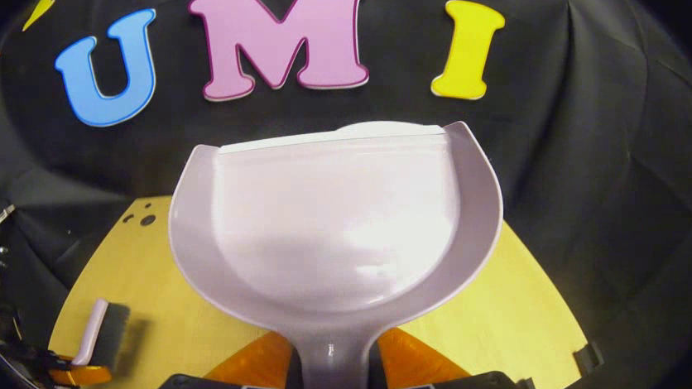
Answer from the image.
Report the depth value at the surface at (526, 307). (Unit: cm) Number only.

28.9

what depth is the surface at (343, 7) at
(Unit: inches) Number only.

11.2

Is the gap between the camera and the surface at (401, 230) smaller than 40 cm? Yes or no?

yes

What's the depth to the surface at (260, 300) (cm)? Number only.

13.6

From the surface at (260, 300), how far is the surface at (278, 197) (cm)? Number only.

7.7

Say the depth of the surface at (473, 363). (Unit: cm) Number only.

22.8

